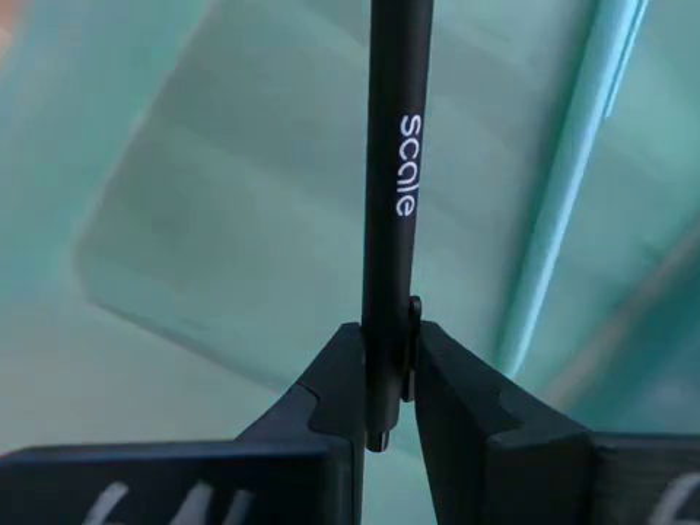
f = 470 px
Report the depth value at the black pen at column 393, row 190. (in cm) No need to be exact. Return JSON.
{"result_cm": 9}

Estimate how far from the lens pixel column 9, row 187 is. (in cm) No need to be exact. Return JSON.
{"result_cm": 13}

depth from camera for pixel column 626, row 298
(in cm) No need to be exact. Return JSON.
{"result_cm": 18}

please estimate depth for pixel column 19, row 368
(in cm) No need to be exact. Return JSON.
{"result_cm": 15}

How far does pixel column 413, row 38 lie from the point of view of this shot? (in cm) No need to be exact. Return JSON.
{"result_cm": 8}

